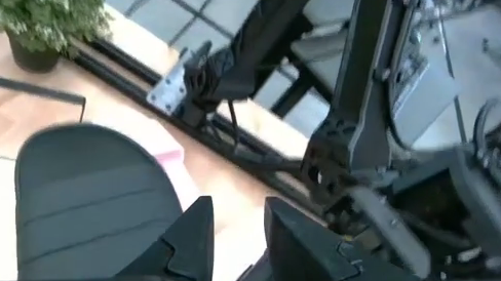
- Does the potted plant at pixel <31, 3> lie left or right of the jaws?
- left
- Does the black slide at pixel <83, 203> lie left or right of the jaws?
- left
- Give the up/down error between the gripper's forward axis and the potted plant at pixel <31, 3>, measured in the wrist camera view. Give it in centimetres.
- up 8.5 cm
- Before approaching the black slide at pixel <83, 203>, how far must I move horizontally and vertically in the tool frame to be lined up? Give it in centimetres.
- left 8.3 cm, then down 3.9 cm
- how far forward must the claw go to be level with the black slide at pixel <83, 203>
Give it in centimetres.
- about 7.3 cm
